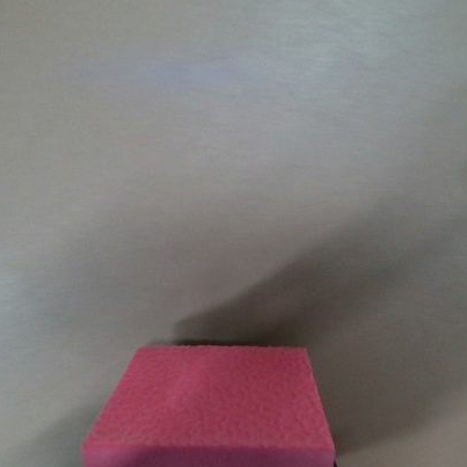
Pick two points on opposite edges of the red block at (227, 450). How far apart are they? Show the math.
True span ≈ 5.8 cm
Opposite edges: (82, 450), (333, 450)
Span in the image = 333 - 82 = 251 px
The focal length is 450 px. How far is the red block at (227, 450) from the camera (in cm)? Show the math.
Depth = focal length · true span / span in the image = 450 · 5.8 / 251 = 10.4 cm
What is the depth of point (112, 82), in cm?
14.8
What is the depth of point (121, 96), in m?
0.149
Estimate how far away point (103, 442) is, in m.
0.105
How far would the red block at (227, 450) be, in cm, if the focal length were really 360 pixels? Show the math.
Depth = focal length · true span / span in the image = 360 · 5.8 / 251 = 8.3 cm
